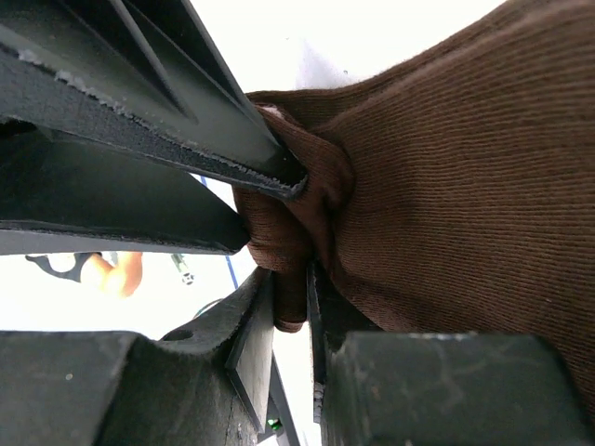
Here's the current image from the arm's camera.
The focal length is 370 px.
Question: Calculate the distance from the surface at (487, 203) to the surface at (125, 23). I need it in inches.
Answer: About 3.4 in.

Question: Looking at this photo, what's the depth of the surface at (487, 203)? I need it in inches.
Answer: About 3.0 in.

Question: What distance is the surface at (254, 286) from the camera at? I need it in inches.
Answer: About 4.3 in.

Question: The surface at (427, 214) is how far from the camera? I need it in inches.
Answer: About 3.5 in.

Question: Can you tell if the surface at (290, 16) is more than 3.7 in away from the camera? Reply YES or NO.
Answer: YES.

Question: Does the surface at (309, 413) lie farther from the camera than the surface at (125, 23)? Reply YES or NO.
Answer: YES.

